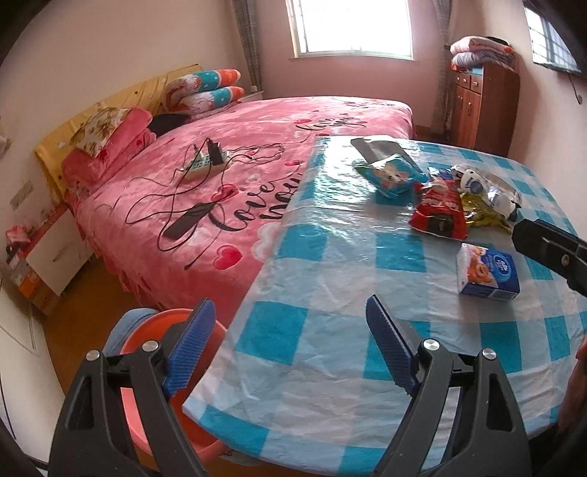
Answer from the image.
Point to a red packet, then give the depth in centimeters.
(438,215), 22.7 centimeters
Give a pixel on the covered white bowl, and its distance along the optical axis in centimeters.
I can't answer that: there isn't a covered white bowl in the photo.
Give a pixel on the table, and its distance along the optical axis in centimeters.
(330,294), 20.2 centimeters
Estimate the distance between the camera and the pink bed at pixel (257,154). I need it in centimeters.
72.7 centimeters.
